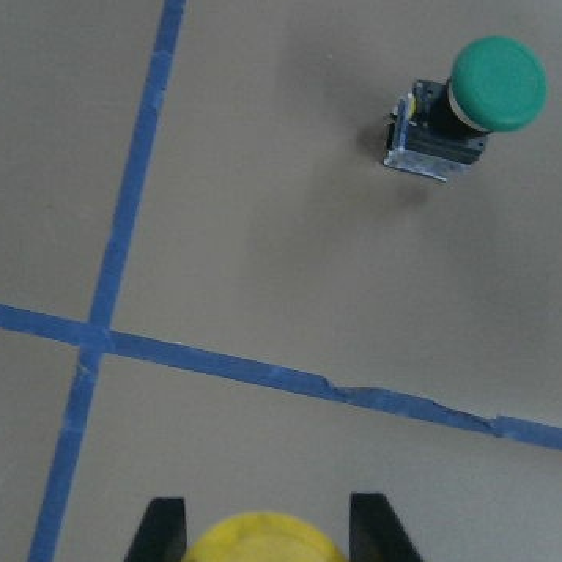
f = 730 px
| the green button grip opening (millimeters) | 37 |
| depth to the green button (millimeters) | 279 |
